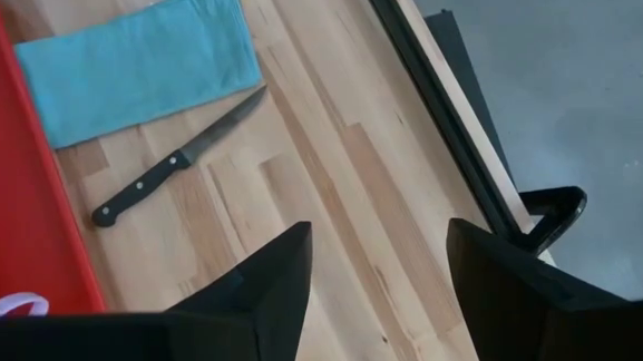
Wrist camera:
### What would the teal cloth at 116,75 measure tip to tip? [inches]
8.9 inches

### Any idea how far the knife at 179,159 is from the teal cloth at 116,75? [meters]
0.115 meters

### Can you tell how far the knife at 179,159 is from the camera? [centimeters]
35.5 centimeters

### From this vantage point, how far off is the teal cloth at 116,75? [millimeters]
369 millimeters

